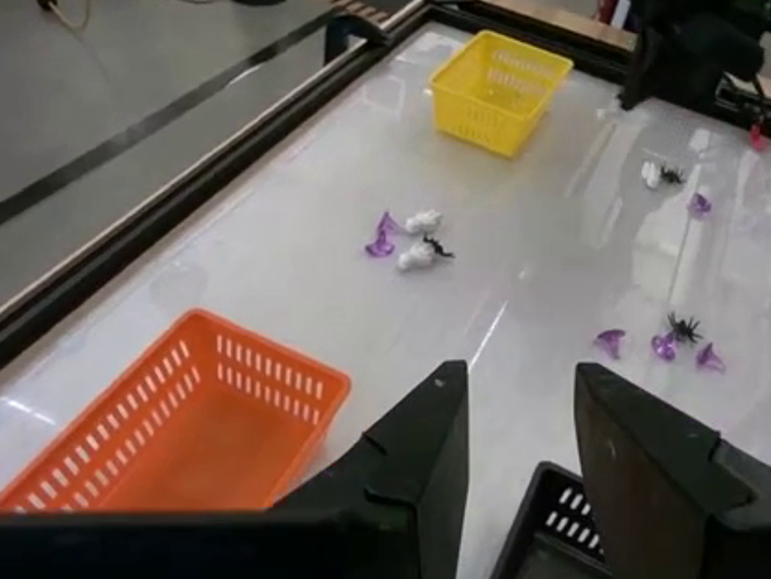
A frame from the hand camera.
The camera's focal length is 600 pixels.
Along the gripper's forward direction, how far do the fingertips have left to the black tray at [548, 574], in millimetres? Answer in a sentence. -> The axial distance from the jaws to the black tray at [548, 574] is 171 millimetres.
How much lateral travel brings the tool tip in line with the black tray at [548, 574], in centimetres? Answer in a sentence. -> I need to move sideways to line up with the black tray at [548, 574], and the move is 3.5 centimetres right.
